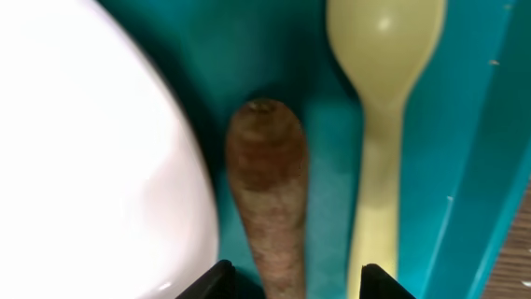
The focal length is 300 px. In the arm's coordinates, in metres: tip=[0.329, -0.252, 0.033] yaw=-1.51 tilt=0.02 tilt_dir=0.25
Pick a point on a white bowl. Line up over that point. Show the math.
White bowl: at (108, 220)
Where the gripper would land: (296, 247)
Error right in the picture ≈ -0.072 m
Error up in the picture ≈ 0.004 m
Picture right, in the arm's axes = (cos(yaw), sin(yaw)) = (cos(-1.51), sin(-1.51)) = (0.061, -0.998)
Picture up, in the arm's axes = (-sin(yaw), cos(yaw)) = (0.998, 0.061)
Move = error right · picture right + error up · picture up = -0.072 · (0.061, -0.998) + 0.004 · (0.998, 0.061) = (0.000, 0.072) m
Target = tip + move = (0.329, -0.252) + (0.000, 0.072) = (0.329, -0.180) m
Distance to move = √(0.000² + 0.072²) = 0.072 m
Lined up already (within 0.02 m)? 0.072 ≥ 0.02, so no
